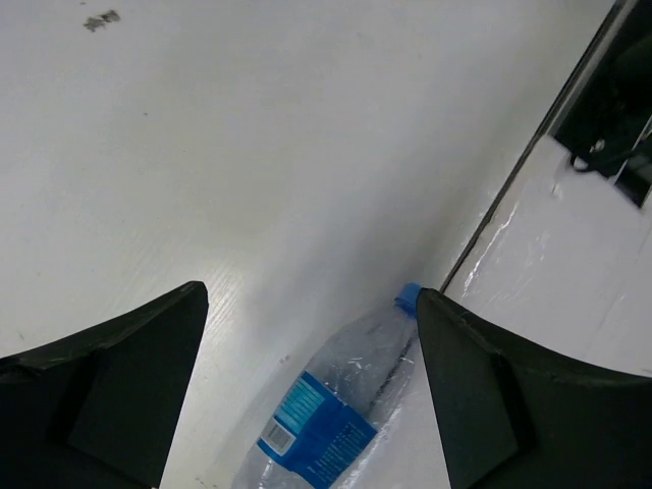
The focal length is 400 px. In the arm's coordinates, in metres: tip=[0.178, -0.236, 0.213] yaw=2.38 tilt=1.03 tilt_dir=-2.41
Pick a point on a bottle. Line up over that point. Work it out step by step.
Bottle: pixel (347, 391)
Spot straight below the gripper: (288, 300)
Gap right in the image ≈ 0.050 m
Gap up in the image ≈ -0.074 m
Image right, in the arm's axes = (cos(yaw), sin(yaw)) = (cos(2.38), sin(2.38)) = (-0.724, 0.690)
Image up, in the arm's axes = (-sin(yaw), cos(yaw)) = (-0.690, -0.724)
Move = gap right × image right + gap up × image up = 0.050 × (-0.724, 0.690) + (-0.074) × (-0.690, -0.724) = (0.015, 0.088) m
New position = tip + move = (0.178, -0.236) + (0.015, 0.088) = (0.193, -0.148) m
Distance to move = √(0.015² + 0.088²) = 0.089 m
Lined up to begin with (within 0.02 m)? 0.089 ≥ 0.02, so no
